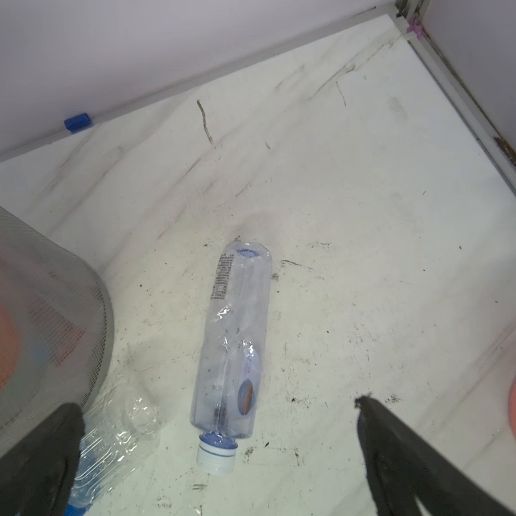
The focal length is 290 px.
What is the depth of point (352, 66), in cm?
37.4
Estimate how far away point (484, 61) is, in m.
0.36
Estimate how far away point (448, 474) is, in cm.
6.1
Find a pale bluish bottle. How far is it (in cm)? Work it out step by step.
Position in the image: (227, 384)
Edges: (201, 353), (261, 362)
Size in pixels = sqrt((261 - 201)^2 + (362 - 353)^2) = 61 px
True size: about 5.5 cm
Depth = focal length * true size / size in pixels = 290 * 5.5 / 61 = 26.1 cm
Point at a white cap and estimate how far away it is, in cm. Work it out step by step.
Position in the image: (216, 459)
Edges: (197, 454), (234, 463)
Size in pixels = sqrt((234 - 197)^2 + (463 - 454)^2) = 38 px
True size: about 3.0 cm
Depth = focal length * true size / size in pixels = 290 * 3.0 / 38 = 22.9 cm
